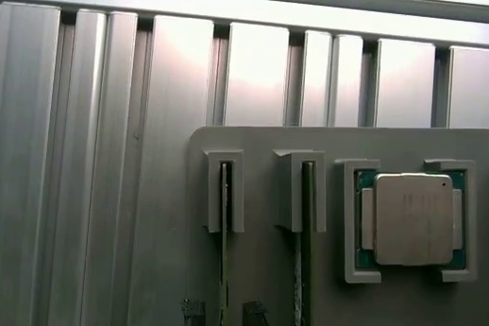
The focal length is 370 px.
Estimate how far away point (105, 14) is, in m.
0.192
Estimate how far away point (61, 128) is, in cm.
19.0
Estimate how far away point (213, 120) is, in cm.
19.3
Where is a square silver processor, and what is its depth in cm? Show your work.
Location: (413, 202)
Endpoints: (413, 174), (413, 265)
Apparent size = 265 - 174 = 91 px
Real size ~ 4.3 cm
Distance from the camera = focal length * real size / apparent size = 370 * 4.3 / 91 = 17.5 cm
